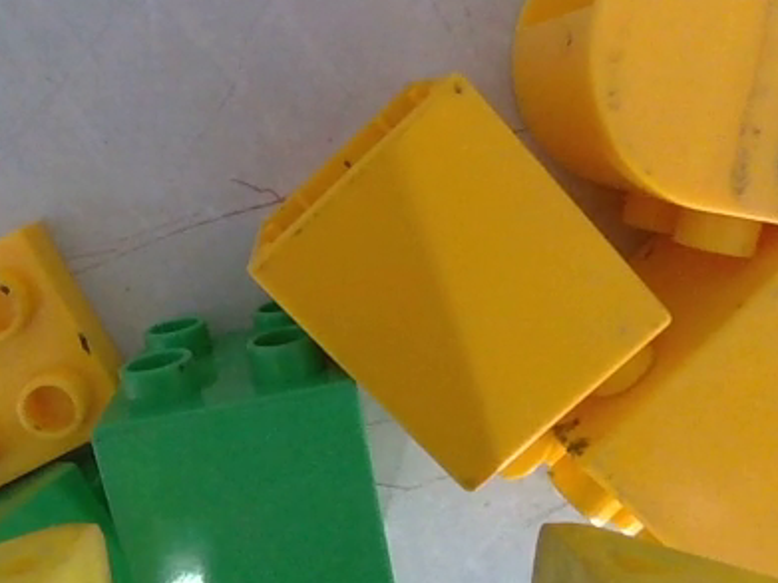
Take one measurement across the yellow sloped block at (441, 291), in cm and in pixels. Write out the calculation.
Actual size ≈ 3.1 cm
Opposite edges: (349, 372), (560, 188)
Apparent size = √((560 - 349)² + (372 - 188)²) = 280 px
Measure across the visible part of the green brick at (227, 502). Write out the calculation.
Actual size ≈ 3.1 cm
Opposite edges: (113, 524), (373, 475)
Apparent size = √((373 - 113)² + (524 - 475)²) = 265 px
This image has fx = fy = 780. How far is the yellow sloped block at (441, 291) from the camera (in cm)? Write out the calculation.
Depth = focal length × actual size / apparent size = 780 × 3.1 / 280 = 8.6 cm
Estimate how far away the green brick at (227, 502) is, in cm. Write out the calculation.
Depth = focal length × actual size / apparent size = 780 × 3.1 / 265 = 9.1 cm
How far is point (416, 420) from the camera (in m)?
0.09
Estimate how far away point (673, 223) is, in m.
0.10
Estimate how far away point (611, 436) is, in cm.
9.2
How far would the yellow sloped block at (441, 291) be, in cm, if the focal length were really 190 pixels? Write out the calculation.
Depth = focal length × actual size / apparent size = 190 × 3.1 / 280 = 2.1 cm
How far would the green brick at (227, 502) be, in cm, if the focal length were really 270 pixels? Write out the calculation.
Depth = focal length × actual size / apparent size = 270 × 3.1 / 265 = 3.2 cm
